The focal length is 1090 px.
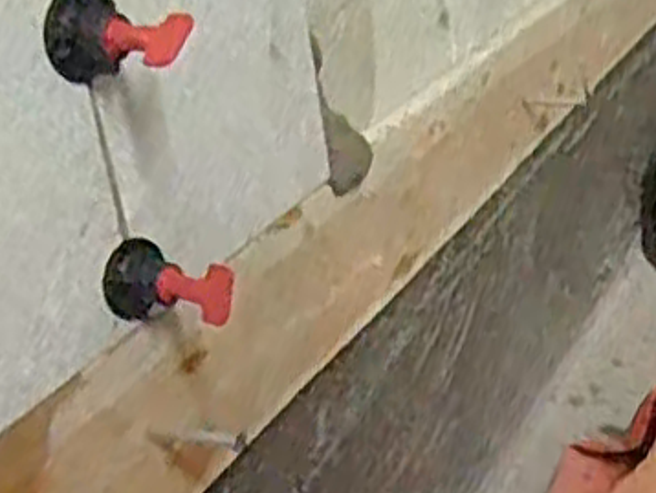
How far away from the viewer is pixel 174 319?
0.473 metres

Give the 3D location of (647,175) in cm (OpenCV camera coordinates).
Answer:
(35.9, -8.0, 121.1)

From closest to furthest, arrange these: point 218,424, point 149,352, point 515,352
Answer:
point 149,352, point 218,424, point 515,352

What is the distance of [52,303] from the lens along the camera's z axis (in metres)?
0.413

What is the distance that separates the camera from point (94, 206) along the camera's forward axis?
42.5 cm

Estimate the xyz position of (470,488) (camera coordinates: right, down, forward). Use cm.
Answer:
(11.1, 18.9, 85.5)

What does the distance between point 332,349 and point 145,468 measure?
15.7 cm

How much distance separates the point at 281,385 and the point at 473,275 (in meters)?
0.306

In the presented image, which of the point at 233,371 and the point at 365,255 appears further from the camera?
the point at 365,255

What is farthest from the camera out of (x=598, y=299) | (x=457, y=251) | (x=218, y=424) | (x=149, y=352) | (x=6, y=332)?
(x=598, y=299)

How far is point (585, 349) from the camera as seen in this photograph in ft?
3.607

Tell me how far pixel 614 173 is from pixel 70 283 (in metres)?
0.862

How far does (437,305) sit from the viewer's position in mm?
783

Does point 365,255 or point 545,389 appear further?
point 545,389

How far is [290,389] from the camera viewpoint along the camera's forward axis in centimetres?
58.1

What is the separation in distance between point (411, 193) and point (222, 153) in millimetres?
210

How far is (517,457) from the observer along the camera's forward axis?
93.3cm

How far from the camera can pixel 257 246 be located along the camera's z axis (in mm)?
522

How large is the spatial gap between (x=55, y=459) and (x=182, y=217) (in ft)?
0.364

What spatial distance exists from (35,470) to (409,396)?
1.204 feet

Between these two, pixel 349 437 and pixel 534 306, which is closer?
pixel 349 437

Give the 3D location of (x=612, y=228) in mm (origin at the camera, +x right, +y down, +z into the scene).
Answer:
(311, -20, 1181)

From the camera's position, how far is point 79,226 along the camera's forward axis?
421 mm
